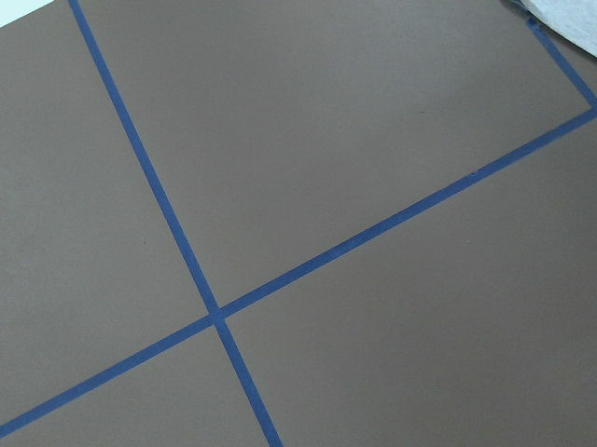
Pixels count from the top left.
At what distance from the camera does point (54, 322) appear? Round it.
roughly 40 cm
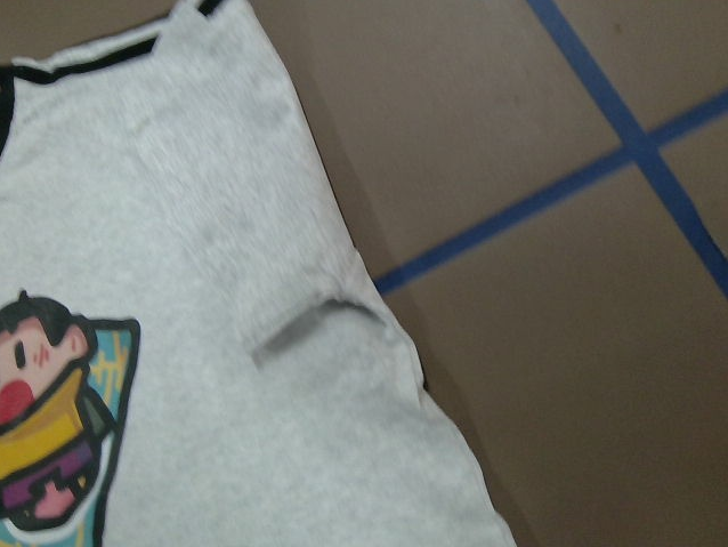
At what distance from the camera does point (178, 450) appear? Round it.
roughly 30 cm
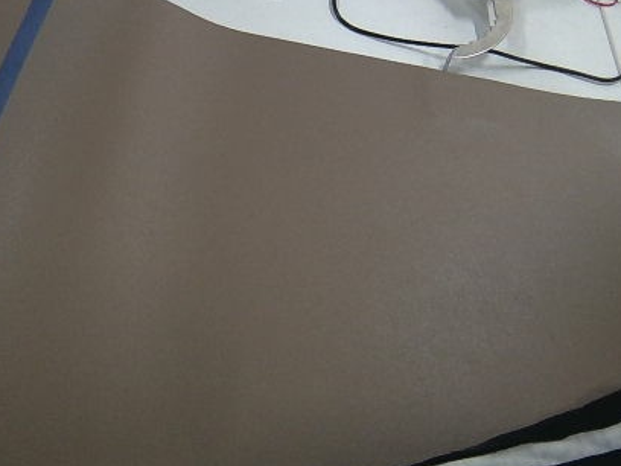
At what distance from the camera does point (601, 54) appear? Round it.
roughly 60 cm
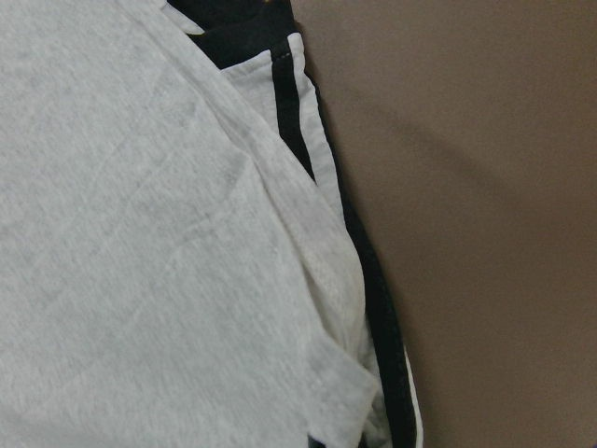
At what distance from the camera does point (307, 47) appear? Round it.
roughly 21 cm
